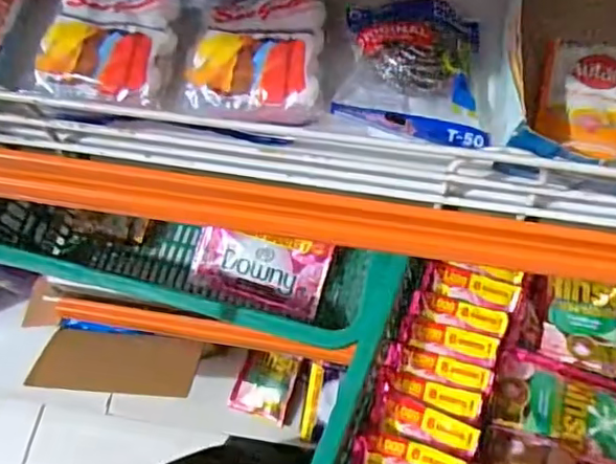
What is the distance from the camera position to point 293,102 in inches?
11.28

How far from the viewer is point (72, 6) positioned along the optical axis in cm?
30.7

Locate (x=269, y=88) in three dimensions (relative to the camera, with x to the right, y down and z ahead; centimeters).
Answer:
(-1.8, -6.9, 28.8)

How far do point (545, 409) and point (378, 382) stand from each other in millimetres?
137

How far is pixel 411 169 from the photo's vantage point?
0.293 m

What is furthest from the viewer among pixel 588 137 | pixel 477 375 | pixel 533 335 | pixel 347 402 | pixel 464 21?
pixel 533 335

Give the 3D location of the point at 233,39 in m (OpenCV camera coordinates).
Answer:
(-0.037, -0.096, 0.297)

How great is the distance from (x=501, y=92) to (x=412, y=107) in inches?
1.97

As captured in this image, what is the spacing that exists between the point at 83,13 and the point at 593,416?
0.446 metres

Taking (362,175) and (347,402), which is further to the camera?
(347,402)

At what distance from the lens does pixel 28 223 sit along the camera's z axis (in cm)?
50.4

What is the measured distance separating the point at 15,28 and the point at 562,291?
0.411 m

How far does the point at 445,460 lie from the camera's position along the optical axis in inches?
16.29

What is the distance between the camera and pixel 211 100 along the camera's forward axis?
0.292 metres

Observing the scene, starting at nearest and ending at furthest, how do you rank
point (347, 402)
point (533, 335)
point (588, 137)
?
1. point (588, 137)
2. point (347, 402)
3. point (533, 335)

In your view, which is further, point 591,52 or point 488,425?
point 488,425

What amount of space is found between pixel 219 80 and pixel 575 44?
0.185 meters

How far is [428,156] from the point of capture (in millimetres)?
289

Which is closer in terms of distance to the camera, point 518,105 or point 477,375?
point 518,105

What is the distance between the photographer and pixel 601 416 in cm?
46.7

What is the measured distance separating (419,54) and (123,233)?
346 millimetres

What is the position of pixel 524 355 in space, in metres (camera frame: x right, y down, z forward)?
(0.178, 0.100, 0.503)

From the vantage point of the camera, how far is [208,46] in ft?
0.973
